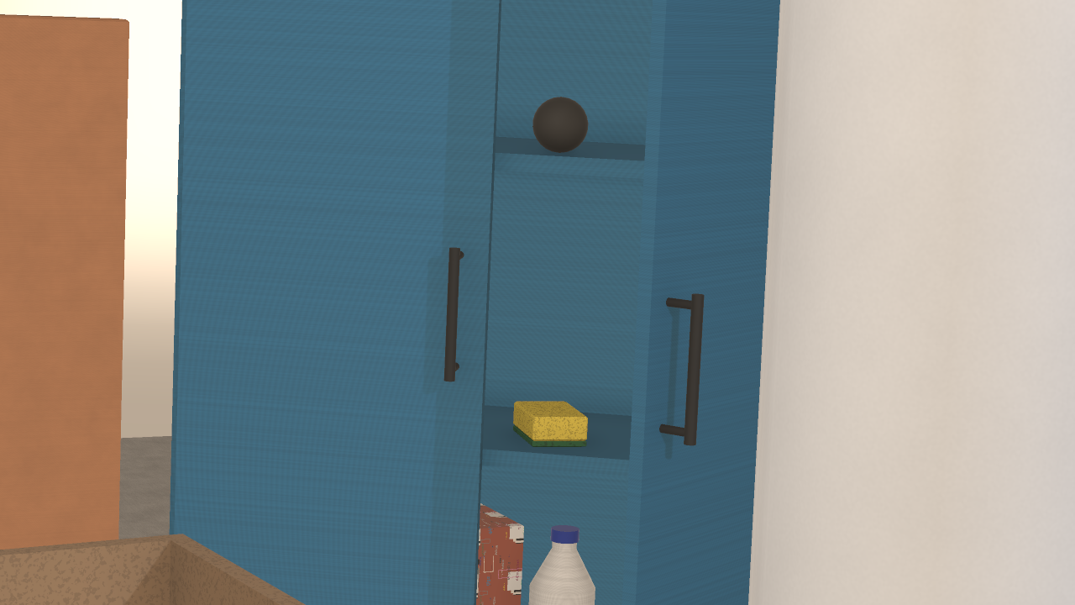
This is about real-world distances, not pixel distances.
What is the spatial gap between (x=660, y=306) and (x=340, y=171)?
1.487ft

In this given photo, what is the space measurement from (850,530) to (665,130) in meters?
1.634

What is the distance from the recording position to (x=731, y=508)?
220.5 centimetres

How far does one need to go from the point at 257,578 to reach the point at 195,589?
0.153ft

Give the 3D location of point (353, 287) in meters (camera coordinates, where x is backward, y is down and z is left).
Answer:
(-2.375, -0.015, 0.187)

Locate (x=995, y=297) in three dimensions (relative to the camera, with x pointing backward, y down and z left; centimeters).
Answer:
(-39.5, -0.1, -7.8)

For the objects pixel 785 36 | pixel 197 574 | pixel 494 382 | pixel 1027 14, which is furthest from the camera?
pixel 494 382

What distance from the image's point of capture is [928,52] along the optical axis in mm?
392

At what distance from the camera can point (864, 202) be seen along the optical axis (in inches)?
15.80

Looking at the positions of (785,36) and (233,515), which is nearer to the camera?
(785,36)

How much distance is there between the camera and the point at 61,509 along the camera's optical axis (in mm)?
4099

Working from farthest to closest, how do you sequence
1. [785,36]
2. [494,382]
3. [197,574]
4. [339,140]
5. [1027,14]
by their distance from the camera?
[494,382]
[339,140]
[197,574]
[785,36]
[1027,14]

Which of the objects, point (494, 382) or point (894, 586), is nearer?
point (894, 586)

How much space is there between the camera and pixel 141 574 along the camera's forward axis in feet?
3.240

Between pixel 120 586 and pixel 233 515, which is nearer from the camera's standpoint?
pixel 120 586

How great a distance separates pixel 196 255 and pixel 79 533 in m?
1.838

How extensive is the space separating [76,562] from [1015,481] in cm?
63.9

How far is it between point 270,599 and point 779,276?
521mm

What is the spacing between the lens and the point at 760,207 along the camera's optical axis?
7.165ft

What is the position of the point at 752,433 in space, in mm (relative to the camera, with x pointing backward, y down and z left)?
(-2220, 124, -204)

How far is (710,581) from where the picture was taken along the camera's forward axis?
2186 millimetres

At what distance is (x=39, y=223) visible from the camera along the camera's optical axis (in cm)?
401.0

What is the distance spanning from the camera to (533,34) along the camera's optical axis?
2.576 metres
